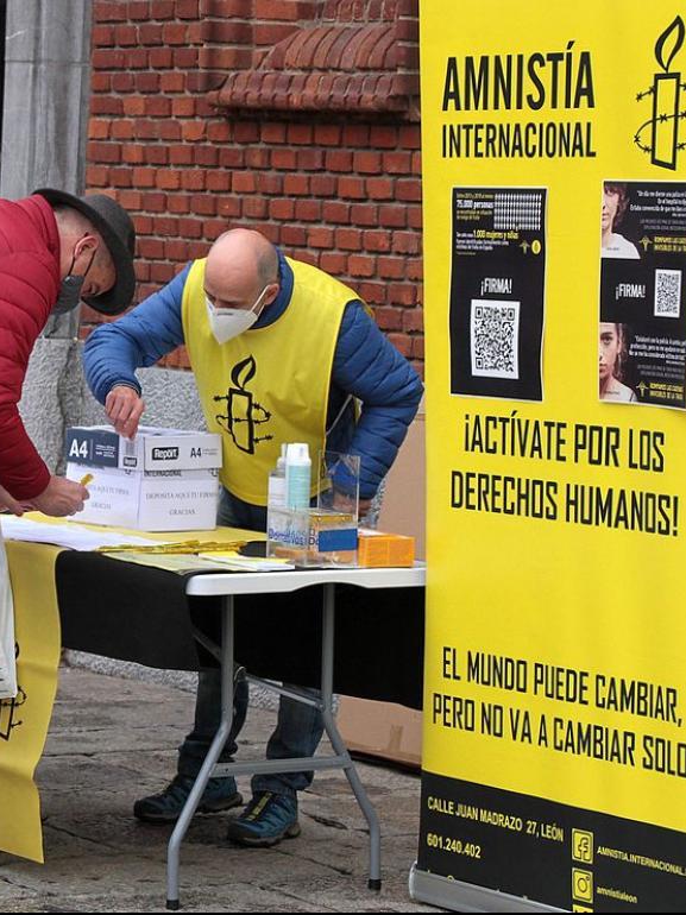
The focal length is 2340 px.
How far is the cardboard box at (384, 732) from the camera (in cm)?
759.8
